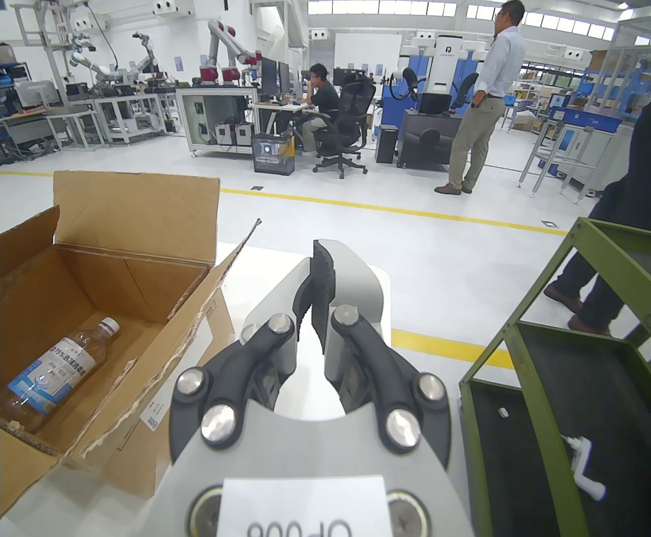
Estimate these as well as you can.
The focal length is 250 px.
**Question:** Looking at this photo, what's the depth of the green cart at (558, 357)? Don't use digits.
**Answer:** Fifty-seven centimetres.

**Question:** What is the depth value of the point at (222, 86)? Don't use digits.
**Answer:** Three hundred centimetres.

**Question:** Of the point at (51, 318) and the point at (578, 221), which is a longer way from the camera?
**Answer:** The point at (578, 221).

